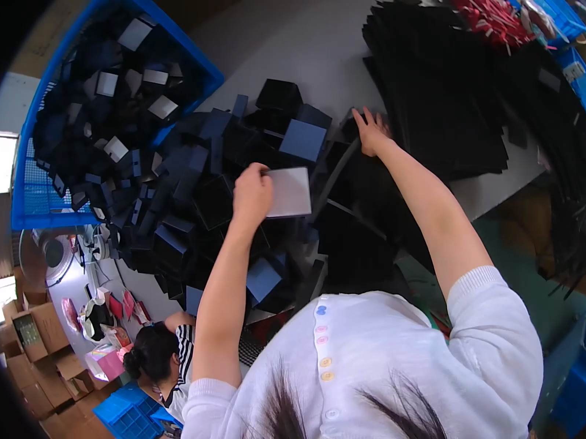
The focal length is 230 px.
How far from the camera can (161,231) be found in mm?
439

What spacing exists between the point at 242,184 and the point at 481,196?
63.3cm

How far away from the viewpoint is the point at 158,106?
0.559m

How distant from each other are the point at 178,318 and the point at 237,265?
512 mm

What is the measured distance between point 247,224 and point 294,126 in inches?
10.47

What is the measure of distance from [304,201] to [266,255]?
19.9 centimetres

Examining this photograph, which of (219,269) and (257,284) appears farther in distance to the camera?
(257,284)

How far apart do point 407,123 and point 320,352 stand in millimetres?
435

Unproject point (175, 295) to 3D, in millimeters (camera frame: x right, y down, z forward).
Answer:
(-359, 221, 591)

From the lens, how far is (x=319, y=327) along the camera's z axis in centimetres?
26.8

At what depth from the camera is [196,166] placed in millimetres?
393

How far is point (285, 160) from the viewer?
505 mm

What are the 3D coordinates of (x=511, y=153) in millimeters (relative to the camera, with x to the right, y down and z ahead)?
(687, -223, 446)

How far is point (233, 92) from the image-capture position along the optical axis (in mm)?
647

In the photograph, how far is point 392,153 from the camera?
40.1 cm

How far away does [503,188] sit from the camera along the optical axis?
466 millimetres

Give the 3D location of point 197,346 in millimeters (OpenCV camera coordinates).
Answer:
(-155, 194, 291)

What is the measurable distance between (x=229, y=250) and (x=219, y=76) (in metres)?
0.594

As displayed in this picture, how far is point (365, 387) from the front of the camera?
15.3 cm
